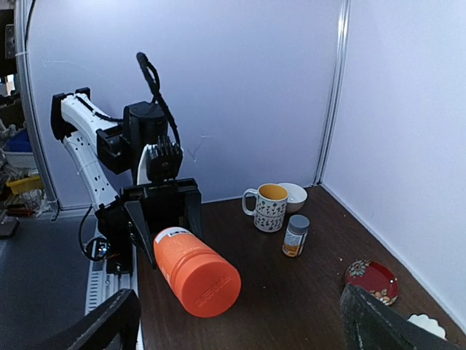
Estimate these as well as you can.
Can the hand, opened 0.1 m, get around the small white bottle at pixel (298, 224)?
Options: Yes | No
Yes

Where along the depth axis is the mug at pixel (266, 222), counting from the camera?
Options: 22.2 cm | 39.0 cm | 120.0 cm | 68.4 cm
68.4 cm

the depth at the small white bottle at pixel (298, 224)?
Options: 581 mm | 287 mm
581 mm

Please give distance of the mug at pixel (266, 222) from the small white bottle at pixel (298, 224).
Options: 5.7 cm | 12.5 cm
12.5 cm

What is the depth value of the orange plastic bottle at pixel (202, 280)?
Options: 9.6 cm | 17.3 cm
17.3 cm

